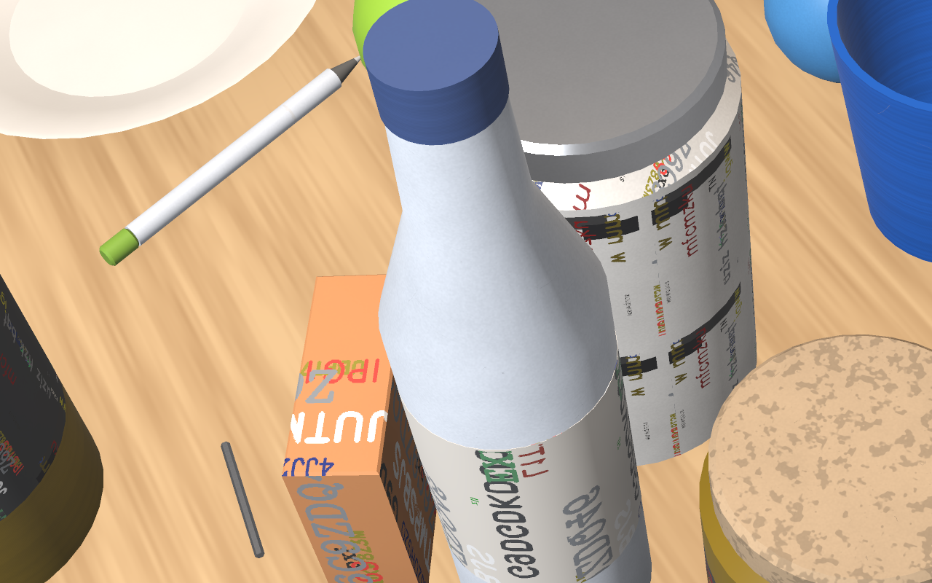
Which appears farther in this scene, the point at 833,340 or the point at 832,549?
the point at 833,340

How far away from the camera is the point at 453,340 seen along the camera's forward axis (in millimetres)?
444

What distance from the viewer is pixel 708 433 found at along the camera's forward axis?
588mm

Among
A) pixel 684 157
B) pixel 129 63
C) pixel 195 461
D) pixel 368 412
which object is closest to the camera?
pixel 684 157

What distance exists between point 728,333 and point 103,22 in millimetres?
337

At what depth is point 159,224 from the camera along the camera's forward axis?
0.689 meters

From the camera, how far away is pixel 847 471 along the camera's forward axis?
1.550ft

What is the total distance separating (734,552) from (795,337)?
0.151 meters

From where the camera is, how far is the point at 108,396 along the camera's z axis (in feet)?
2.128

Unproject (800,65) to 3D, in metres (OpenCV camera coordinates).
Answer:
(0.122, -0.082, 0.666)

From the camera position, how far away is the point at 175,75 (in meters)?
0.741

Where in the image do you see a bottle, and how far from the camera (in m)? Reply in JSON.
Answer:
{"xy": [498, 321], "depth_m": 0.440}

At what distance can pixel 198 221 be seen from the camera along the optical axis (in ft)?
2.278

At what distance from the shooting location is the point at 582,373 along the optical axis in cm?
45.9

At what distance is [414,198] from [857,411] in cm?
14.1

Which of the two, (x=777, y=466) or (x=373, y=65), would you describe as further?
(x=777, y=466)

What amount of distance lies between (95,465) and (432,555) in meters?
0.122

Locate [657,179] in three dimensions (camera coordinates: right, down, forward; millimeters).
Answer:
(52, -30, 491)
